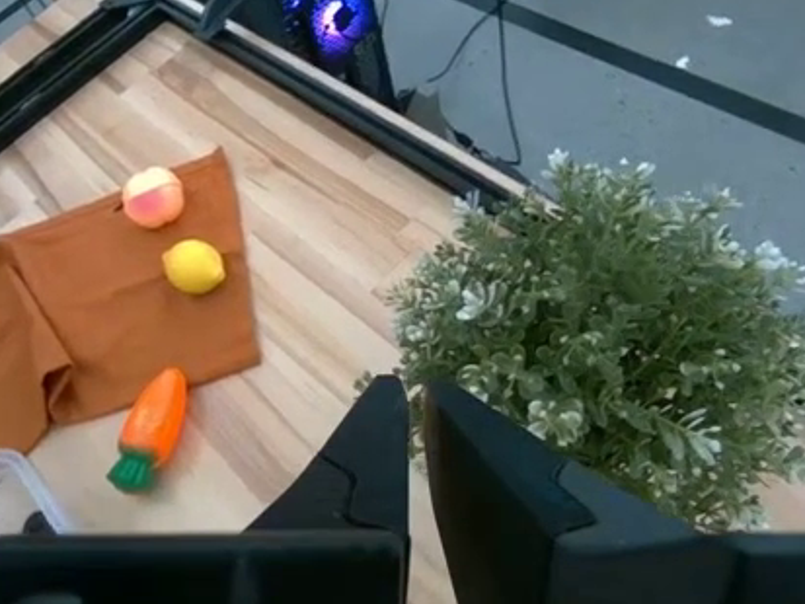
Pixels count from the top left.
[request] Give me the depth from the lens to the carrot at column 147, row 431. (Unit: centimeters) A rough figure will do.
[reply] about 45 centimeters
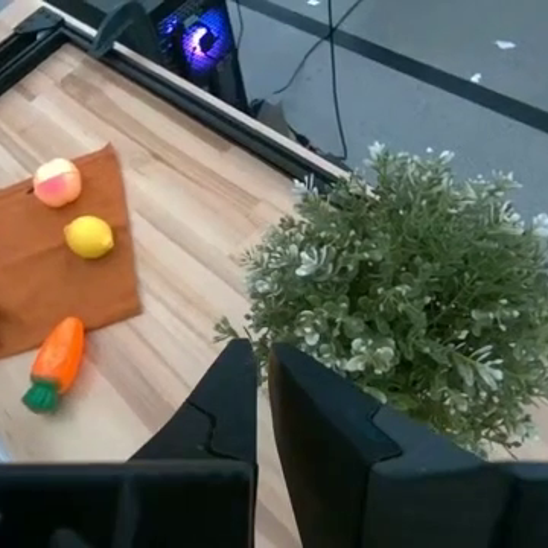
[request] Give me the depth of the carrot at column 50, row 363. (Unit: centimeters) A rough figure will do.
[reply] about 45 centimeters
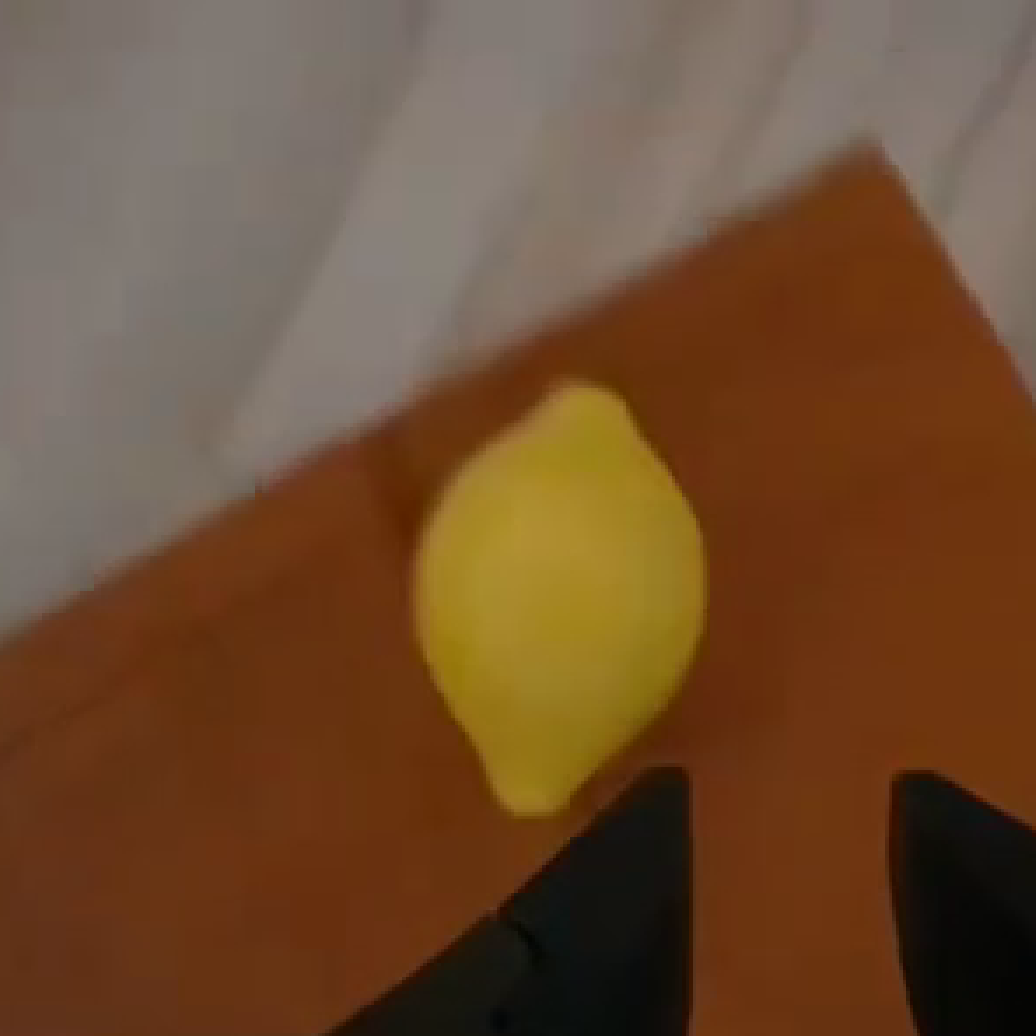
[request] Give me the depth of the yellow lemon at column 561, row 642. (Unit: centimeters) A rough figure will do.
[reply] about 16 centimeters
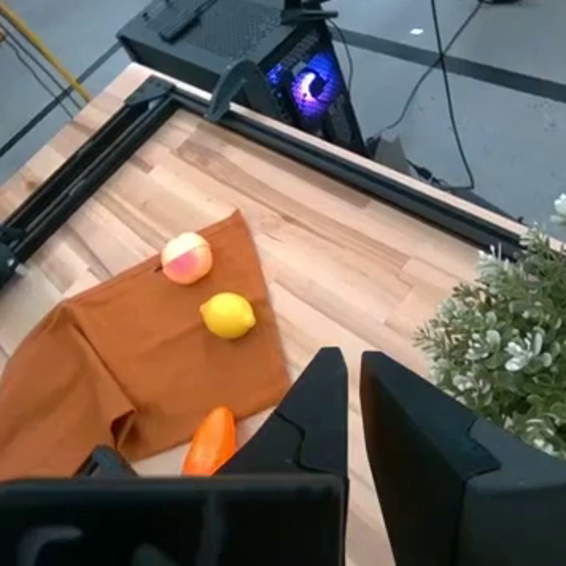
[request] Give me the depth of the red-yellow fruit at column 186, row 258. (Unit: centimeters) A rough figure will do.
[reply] about 53 centimeters
